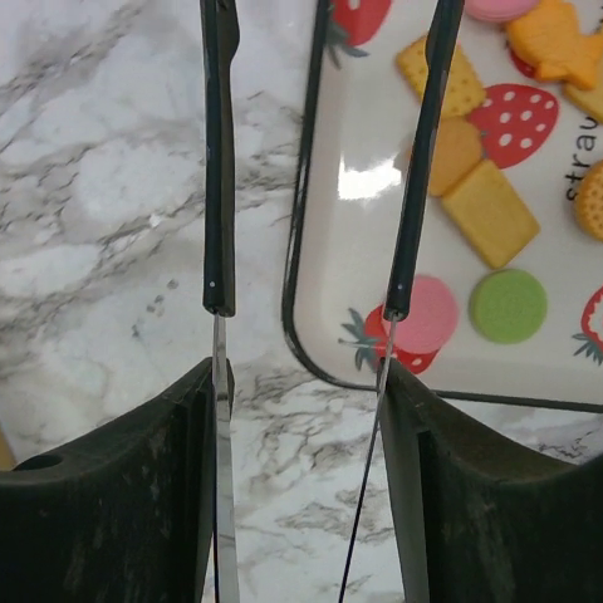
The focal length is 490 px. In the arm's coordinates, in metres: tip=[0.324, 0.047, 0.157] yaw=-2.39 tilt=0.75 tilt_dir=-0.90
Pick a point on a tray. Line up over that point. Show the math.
Tray: at (361, 116)
Where the gripper would land: (298, 309)
Error right in the image ≈ 0.037 m
Error up in the image ≈ 0.107 m
Image right, in the arm's axes = (cos(yaw), sin(yaw)) = (cos(-2.39), sin(-2.39)) = (-0.731, -0.683)
Image up, in the arm's axes = (-sin(yaw), cos(yaw)) = (0.683, -0.731)
Move = error right × image right + error up × image up = 0.037 × (-0.731, -0.683) + 0.107 × (0.683, -0.731) = (0.046, -0.103) m
Target = tip + move = (0.324, 0.047) + (0.046, -0.103) = (0.370, -0.056) m
Distance to move = √(0.046² + (-0.103)²) = 0.113 m
Lined up before the move (within 0.02 m)? 0.113 ≥ 0.02, so no
